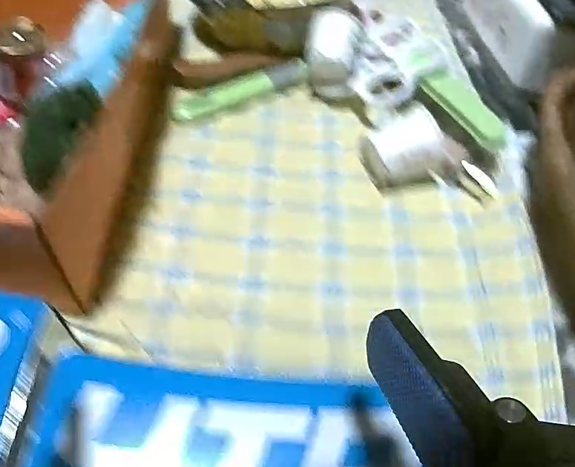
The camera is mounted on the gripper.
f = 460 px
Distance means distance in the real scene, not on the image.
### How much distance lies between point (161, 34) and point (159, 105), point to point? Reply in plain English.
distance from point (161, 34) to point (159, 105) is roughly 2.3in

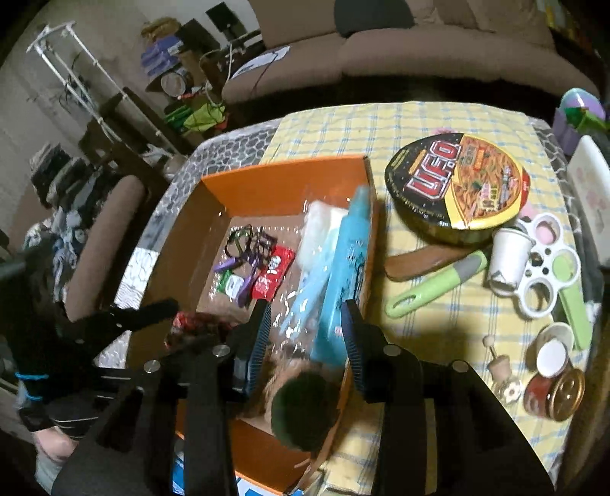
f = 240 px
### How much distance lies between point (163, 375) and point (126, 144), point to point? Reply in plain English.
distance from point (163, 375) to point (126, 144) is roughly 46.8in

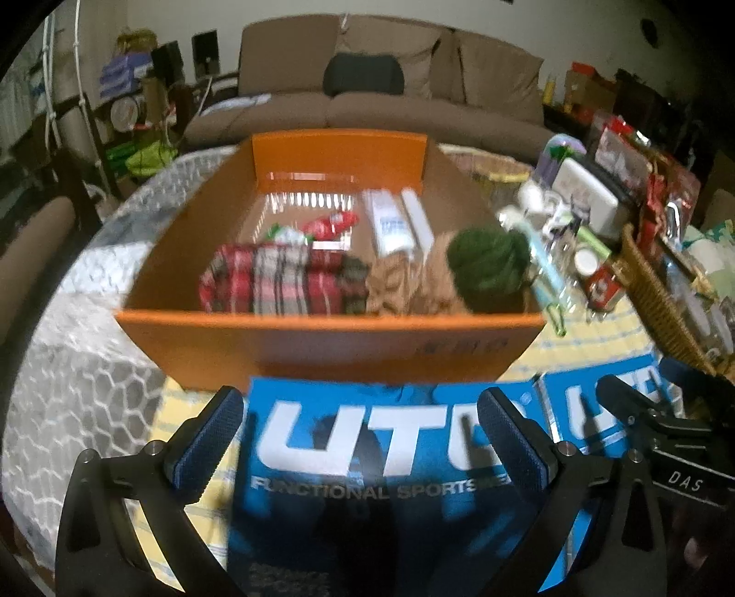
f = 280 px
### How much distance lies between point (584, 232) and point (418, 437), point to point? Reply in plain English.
distance from point (584, 232) to point (418, 437) is roughly 15.2in

